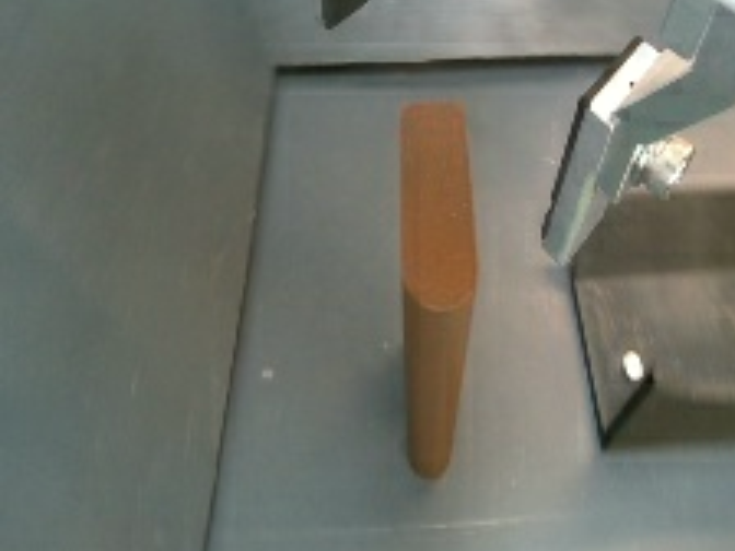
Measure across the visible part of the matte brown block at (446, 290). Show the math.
Physical span ≈ 2.1 cm
Opposite edges: (405, 290), (474, 290)
Apparent span = 474 - 405 = 69 px
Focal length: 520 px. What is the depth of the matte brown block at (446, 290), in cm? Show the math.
Distance from the camera = focal length × physical span / apparent span = 520 × 2.1 / 69 = 15.8 cm
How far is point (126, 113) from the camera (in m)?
0.288
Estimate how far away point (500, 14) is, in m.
0.399
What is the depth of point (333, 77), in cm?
40.7
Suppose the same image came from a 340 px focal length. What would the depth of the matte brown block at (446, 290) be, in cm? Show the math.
Distance from the camera = focal length × physical span / apparent span = 340 × 2.1 / 69 = 10.3 cm
